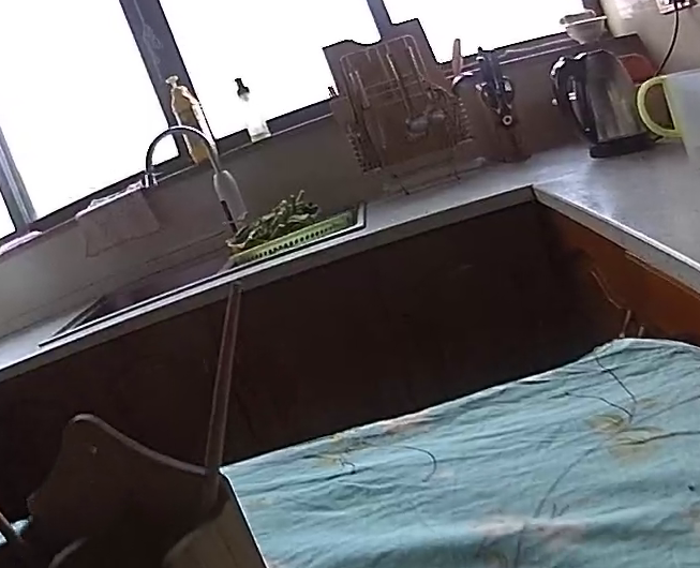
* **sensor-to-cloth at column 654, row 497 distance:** 0.4 m
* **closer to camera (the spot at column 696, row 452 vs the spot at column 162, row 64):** The spot at column 696, row 452
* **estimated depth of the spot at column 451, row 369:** 1.4 m
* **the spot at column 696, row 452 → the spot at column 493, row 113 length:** 1.4 m
